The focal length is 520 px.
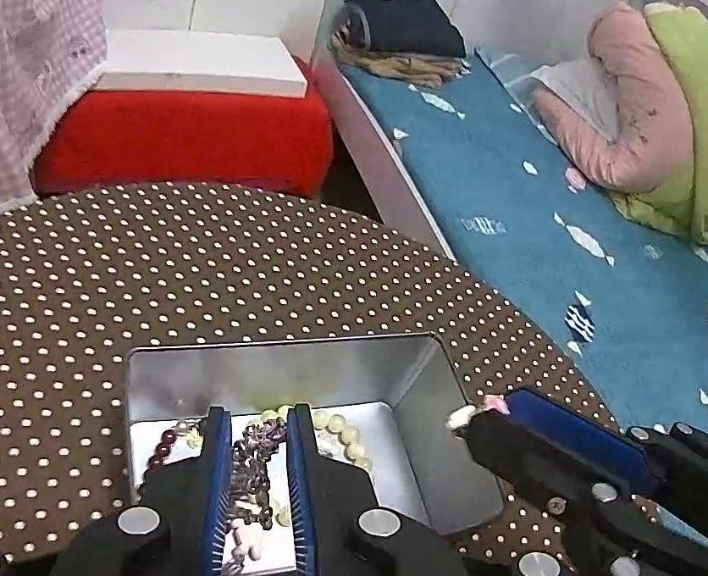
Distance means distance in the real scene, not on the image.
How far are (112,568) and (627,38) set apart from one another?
157.2cm

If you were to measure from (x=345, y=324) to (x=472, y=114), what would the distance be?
3.789 ft

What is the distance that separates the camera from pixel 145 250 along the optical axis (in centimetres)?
31.6

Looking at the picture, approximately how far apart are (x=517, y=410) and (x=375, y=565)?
0.105 meters

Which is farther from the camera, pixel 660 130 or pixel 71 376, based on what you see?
pixel 660 130

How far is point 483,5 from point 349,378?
165.4 cm

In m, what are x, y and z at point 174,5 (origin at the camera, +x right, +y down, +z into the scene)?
(-0.474, -0.803, 1.260)

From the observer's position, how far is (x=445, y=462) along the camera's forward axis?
9.50 inches

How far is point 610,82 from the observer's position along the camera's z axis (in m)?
1.279

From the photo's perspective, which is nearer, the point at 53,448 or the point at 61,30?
the point at 53,448

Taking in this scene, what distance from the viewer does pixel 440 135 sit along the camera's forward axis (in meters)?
1.181

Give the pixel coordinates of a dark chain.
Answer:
(248, 469)

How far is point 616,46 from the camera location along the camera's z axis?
1229mm

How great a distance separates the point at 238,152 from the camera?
129.1 centimetres

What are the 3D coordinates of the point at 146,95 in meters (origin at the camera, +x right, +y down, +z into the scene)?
(-0.469, -0.455, 1.095)

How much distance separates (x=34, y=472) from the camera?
7.97 inches

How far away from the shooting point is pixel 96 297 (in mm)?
281

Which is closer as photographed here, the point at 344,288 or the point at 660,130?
the point at 344,288

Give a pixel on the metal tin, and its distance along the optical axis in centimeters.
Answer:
[422, 401], 26.1 centimeters
